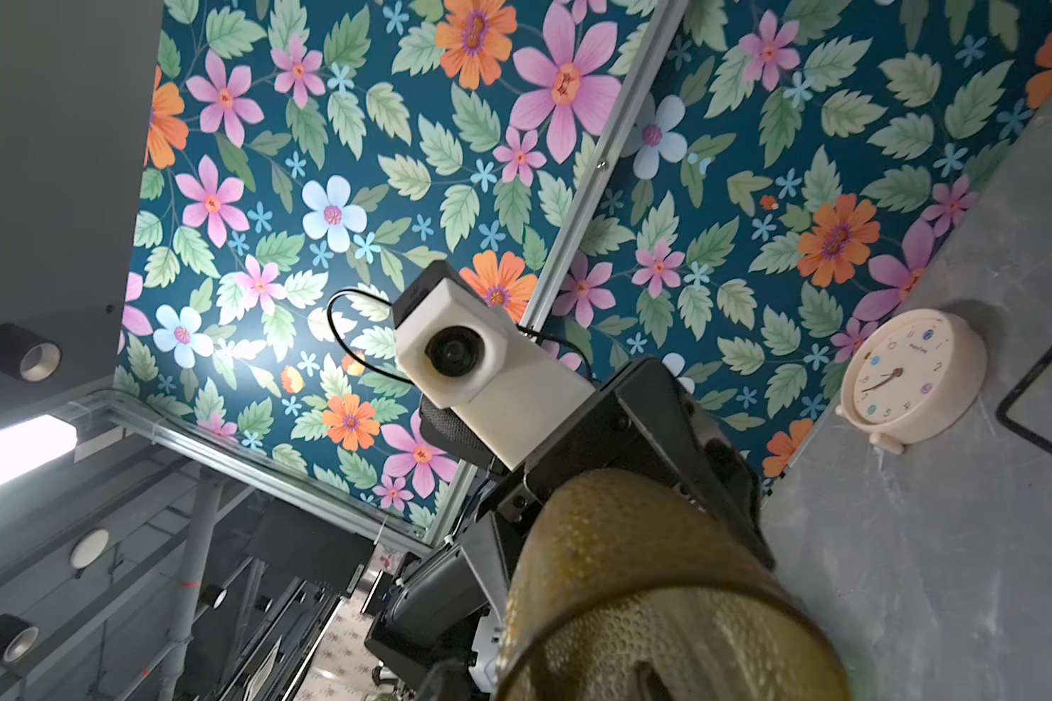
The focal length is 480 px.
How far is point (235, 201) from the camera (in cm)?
65.0
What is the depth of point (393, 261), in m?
0.659
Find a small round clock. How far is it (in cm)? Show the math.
Position in the image: (916, 369)
Endpoints: (867, 339), (958, 417)
Apparent size = √((958 - 867)² + (417 - 339)²) = 120 px
True size ≈ 12.4 cm
Distance from the camera = focal length · true size / apparent size = 480 · 12.4 / 120 = 49.6 cm
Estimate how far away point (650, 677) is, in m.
0.086
